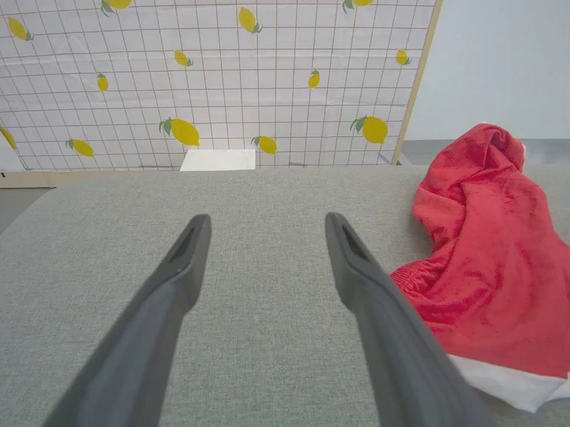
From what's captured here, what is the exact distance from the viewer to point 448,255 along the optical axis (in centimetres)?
23.7

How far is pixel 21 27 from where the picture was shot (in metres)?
0.63

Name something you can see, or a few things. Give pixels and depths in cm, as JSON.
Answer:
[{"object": "lemon-print panel", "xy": [235, 88], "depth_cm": 79.6}]

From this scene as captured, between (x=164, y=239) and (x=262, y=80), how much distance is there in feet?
2.11

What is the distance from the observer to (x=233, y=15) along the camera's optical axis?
2.234ft

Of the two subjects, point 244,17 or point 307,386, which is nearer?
point 307,386

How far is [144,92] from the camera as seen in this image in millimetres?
775

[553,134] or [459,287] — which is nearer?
[459,287]

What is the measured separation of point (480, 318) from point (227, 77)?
0.78 meters

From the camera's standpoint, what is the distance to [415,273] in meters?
0.23

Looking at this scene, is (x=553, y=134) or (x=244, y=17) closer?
(x=244, y=17)

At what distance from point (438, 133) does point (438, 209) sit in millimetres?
1026

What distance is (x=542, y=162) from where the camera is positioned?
1287mm

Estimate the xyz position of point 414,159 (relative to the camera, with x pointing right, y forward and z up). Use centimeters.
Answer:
(51.8, 119.9, 21.9)

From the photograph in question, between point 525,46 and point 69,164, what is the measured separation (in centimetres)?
158.1

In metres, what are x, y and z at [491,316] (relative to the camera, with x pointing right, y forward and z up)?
(0.143, 0.213, -0.072)

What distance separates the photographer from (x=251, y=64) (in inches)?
29.90

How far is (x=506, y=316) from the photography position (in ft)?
0.70
